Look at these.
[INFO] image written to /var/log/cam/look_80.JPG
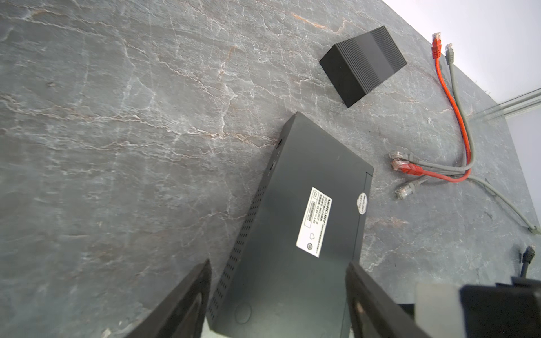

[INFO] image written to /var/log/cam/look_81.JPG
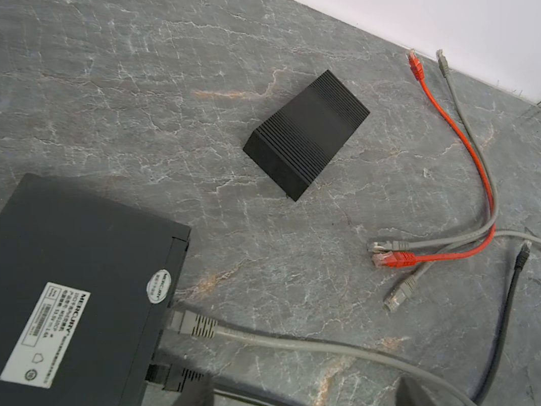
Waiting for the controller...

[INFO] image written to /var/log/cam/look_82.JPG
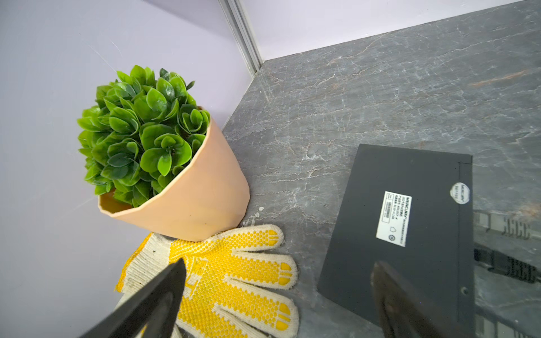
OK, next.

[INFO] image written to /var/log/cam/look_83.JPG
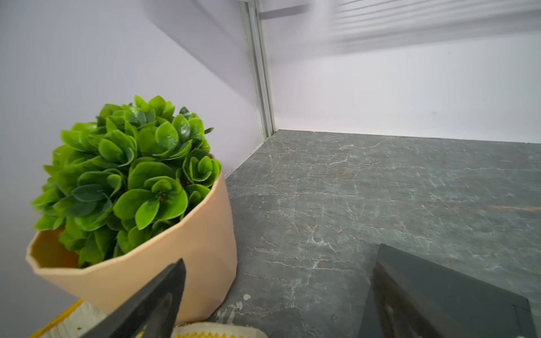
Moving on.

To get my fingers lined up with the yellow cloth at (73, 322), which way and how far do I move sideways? left 19.0 centimetres
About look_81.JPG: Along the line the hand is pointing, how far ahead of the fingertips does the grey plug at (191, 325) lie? 10.6 centimetres
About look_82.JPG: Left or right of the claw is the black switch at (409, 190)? right
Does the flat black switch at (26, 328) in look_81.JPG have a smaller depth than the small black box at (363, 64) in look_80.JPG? yes
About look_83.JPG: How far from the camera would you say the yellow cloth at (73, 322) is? 18.2 centimetres
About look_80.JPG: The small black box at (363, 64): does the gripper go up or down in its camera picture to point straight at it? up
